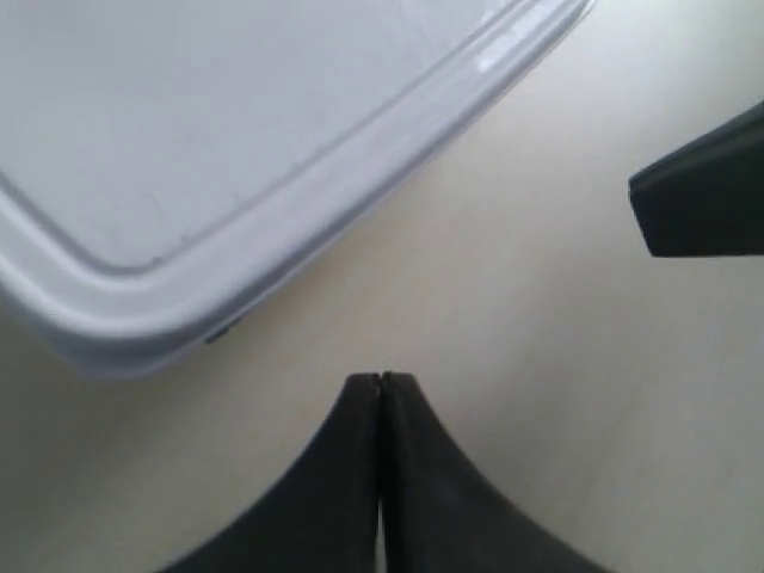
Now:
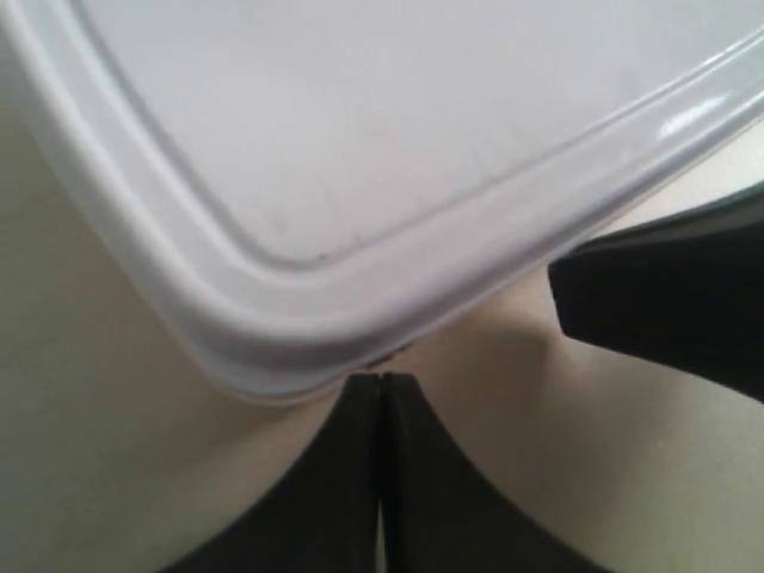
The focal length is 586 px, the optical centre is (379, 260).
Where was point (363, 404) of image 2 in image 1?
on the gripper
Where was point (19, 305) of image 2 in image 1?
out of view
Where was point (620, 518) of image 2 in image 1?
out of view
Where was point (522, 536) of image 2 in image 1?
on the gripper
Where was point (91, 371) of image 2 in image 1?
out of view
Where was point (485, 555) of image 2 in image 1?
on the gripper
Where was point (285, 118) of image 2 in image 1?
out of view
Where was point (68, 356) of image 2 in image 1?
out of view
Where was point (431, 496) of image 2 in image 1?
on the gripper
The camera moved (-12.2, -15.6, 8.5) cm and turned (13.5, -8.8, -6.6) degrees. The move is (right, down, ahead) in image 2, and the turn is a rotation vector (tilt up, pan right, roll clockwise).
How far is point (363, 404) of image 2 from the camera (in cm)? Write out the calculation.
In image 1: it moves with the camera, so can't triangulate
Depth by eye ≈ 10.0 cm
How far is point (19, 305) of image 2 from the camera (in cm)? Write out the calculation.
In image 1: out of view, so can't triangulate
Depth by eye ≈ 14.1 cm
